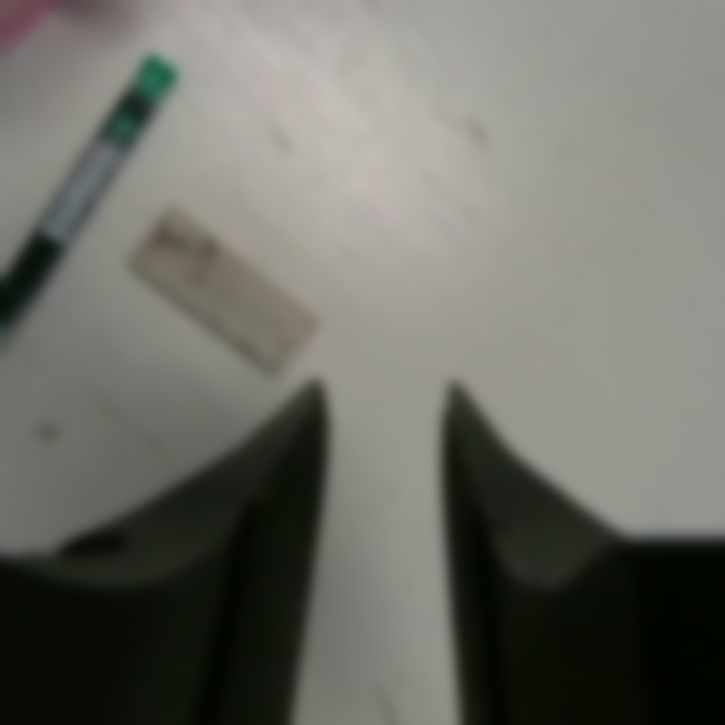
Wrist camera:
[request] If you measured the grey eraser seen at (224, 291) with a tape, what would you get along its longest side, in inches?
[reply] It's 2.2 in long.
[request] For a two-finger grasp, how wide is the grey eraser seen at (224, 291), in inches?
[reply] It measures about 0.8 in.
